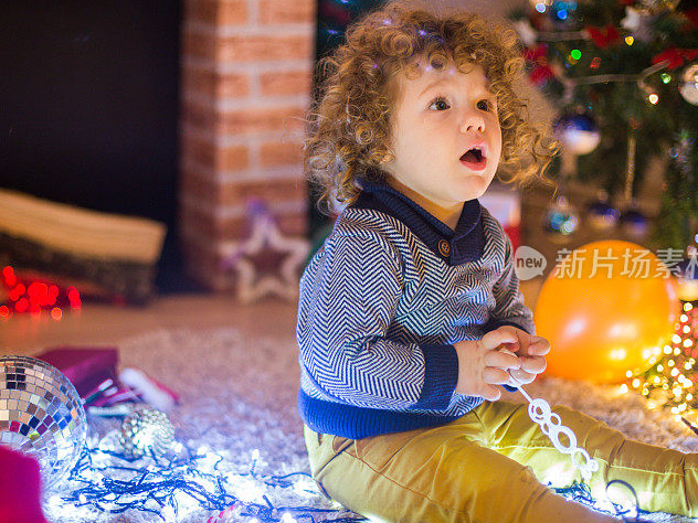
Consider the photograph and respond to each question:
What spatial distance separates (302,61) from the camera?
83.7 inches

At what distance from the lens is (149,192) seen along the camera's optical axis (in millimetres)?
2312

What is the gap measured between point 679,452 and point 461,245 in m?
0.36

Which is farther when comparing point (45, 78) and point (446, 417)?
point (45, 78)

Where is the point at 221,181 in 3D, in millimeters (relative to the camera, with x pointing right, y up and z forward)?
(-297, 186, 2104)

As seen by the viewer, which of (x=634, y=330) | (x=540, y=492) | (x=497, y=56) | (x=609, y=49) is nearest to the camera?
(x=540, y=492)

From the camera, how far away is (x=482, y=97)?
1.12 meters

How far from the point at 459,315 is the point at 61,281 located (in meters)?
1.16

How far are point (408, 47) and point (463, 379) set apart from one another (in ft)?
1.32

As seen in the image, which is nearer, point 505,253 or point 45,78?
point 505,253

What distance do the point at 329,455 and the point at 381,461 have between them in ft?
0.26

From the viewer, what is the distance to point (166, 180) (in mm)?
2323

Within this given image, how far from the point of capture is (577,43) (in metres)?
1.81

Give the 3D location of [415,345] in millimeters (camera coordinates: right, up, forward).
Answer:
(77, -97, 1051)

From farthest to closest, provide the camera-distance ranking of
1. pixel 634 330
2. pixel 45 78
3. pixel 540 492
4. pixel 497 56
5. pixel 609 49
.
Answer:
pixel 45 78 > pixel 609 49 > pixel 634 330 > pixel 497 56 > pixel 540 492

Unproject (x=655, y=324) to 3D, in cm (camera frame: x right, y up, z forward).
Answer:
(49, -10, 146)

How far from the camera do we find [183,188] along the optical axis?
2.31m

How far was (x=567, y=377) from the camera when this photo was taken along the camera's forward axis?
1534 mm

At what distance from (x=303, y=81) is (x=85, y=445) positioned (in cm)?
117

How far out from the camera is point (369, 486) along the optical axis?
1072mm

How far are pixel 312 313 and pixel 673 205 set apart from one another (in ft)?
3.01

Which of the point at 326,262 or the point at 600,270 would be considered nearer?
the point at 326,262

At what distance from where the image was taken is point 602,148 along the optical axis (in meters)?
2.10
